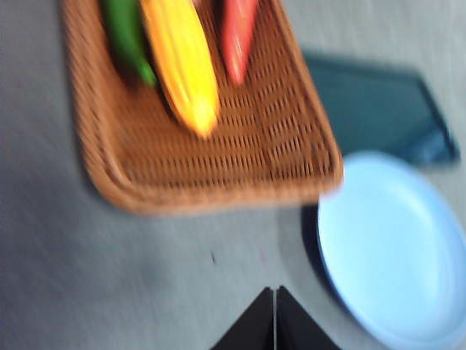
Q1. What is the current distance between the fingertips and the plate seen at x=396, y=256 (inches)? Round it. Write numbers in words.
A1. Twelve inches

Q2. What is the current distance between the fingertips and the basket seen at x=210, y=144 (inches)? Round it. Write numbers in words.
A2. Nine inches

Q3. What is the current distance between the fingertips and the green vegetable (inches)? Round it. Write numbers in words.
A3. Eleven inches

